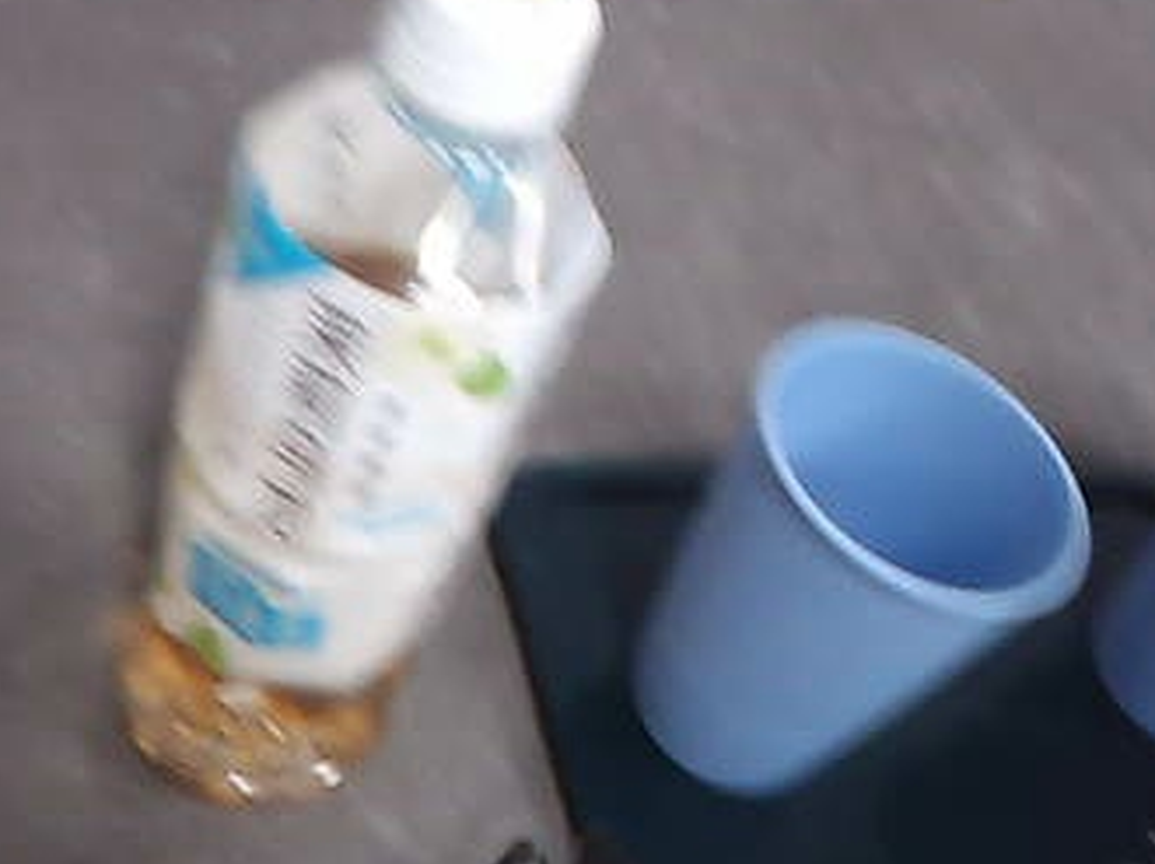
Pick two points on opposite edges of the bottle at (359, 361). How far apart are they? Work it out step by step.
Actual size ≈ 6.0 cm
Edges: (197, 322), (531, 403)
Apparent size = √((531 − 197)² + (403 − 322)²) = 344 px
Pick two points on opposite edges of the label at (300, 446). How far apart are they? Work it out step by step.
Actual size ≈ 5.9 cm
Edges: (181, 409), (485, 504)
Apparent size = √((485 − 181)² + (504 − 409)²) = 318 px
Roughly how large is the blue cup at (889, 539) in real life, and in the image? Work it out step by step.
Actual size ≈ 12.1 cm
Edges: (772, 792), (972, 364)
Apparent size = √((972 − 772)² + (792 − 364)²) = 472 px
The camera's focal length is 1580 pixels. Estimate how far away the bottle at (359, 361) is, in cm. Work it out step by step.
Depth = focal length × actual size ÷ apparent size = 1580 × 6.0 ÷ 344 = 27.6 cm
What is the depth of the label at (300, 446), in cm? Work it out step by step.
Depth = focal length × actual size ÷ apparent size = 1580 × 5.9 ÷ 318 = 29.3 cm
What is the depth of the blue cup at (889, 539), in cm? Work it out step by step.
Depth = focal length × actual size ÷ apparent size = 1580 × 12.1 ÷ 472 = 40.5 cm
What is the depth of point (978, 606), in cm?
33.8
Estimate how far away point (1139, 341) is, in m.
0.614
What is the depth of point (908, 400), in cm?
39.2
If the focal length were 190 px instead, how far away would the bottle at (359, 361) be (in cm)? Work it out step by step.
Depth = focal length × actual size ÷ apparent size = 190 × 6.0 ÷ 344 = 3.3 cm
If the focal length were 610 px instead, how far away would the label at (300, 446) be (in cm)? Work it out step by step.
Depth = focal length × actual size ÷ apparent size = 610 × 5.9 ÷ 318 = 11.3 cm
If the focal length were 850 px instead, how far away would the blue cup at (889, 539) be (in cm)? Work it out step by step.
Depth = focal length × actual size ÷ apparent size = 850 × 12.1 ÷ 472 = 21.8 cm
